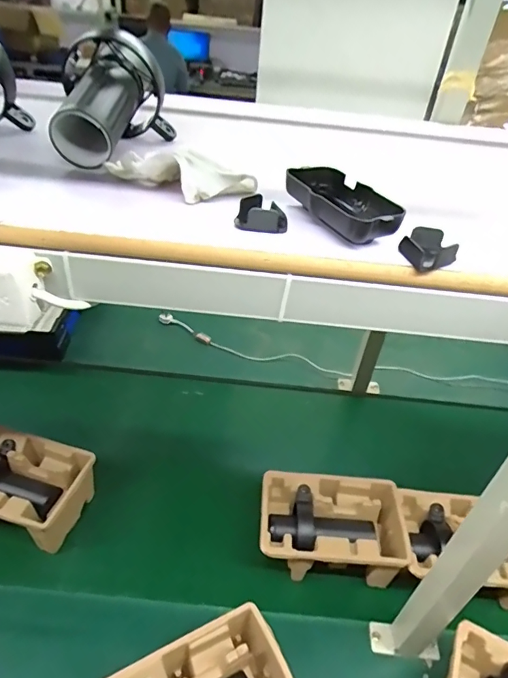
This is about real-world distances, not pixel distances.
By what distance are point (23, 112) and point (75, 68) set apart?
0.074 m

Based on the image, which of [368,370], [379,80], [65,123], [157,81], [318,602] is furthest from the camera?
[379,80]

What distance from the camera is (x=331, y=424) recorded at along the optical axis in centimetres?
115.2

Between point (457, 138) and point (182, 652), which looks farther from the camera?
point (457, 138)

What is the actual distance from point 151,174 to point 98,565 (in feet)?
2.133

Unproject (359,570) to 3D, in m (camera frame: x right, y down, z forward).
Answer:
(0.175, 0.384, 0.745)

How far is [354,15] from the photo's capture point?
153.7 cm

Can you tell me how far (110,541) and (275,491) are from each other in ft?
0.956

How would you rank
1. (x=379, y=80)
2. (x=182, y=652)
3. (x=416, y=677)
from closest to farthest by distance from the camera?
1. (x=182, y=652)
2. (x=416, y=677)
3. (x=379, y=80)

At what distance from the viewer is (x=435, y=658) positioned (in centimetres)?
65.6

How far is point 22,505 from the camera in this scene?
0.674 metres

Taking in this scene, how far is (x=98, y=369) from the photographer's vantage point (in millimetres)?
1056

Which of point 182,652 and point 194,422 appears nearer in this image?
point 182,652

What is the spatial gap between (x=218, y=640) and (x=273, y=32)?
1.621m

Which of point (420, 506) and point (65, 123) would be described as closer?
point (65, 123)

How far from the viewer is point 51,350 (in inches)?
40.02

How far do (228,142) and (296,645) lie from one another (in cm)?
72.6

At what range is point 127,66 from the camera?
0.442 metres

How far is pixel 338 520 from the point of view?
0.744 m

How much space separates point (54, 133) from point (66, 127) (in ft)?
0.040

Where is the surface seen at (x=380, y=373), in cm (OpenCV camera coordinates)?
(31.3, 8.5, 111.3)

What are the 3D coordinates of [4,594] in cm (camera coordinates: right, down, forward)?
(-36.2, 37.0, 65.0)

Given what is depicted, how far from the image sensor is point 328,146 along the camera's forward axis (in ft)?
1.867
